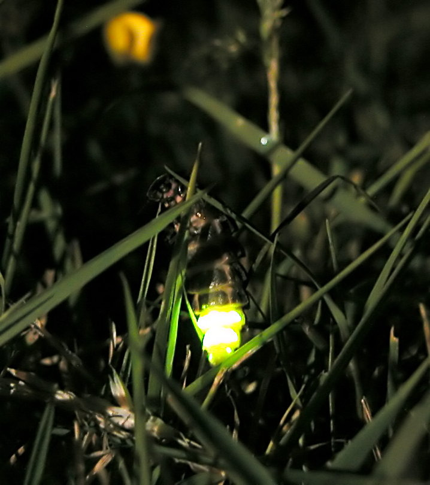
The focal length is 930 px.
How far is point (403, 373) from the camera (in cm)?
11.0
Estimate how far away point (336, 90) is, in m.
0.161
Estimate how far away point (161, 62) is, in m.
0.163
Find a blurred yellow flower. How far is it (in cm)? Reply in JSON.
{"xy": [130, 38], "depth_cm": 15.6}
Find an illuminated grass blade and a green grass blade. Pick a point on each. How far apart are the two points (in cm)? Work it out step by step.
Illuminated grass blade: at (293, 315), depth ~ 9.1 cm
Green grass blade: at (171, 306), depth ~ 9.5 cm
Offset across the image ~ 1.2 cm
Depth offset = 9.5 - 9.1 = 0.4 cm
Straight-line distance = sqrt(offset across the image**2 + depth offset**2) = sqrt(1.2**2 + 0.4**2) = 1.3 cm
